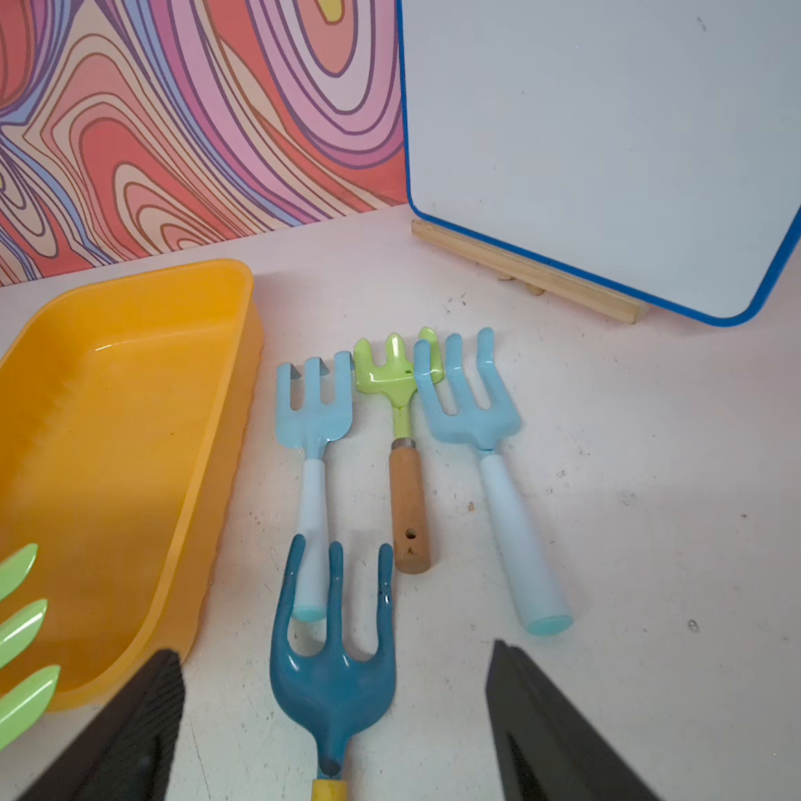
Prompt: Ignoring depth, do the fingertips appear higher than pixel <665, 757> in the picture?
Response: yes

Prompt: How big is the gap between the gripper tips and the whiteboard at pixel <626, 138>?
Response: about 32.9 centimeters

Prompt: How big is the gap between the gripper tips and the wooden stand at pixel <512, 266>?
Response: about 36.2 centimeters

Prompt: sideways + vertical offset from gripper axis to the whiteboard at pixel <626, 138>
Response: right 17.2 centimeters, up 10.1 centimeters

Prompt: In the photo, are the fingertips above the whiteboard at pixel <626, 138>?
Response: no

